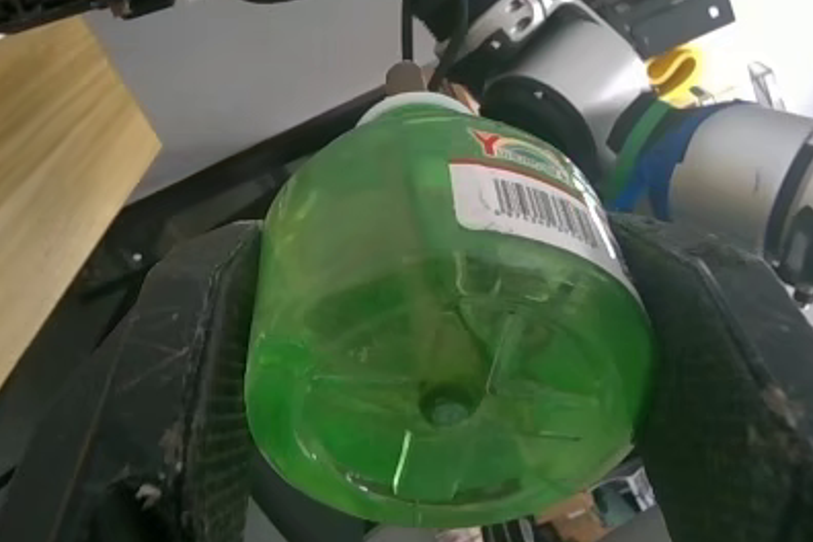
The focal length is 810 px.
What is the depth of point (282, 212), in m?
0.092
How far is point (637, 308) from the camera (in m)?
0.077
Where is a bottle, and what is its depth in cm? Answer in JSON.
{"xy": [448, 366], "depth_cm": 7.9}
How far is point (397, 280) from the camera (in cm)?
7.4
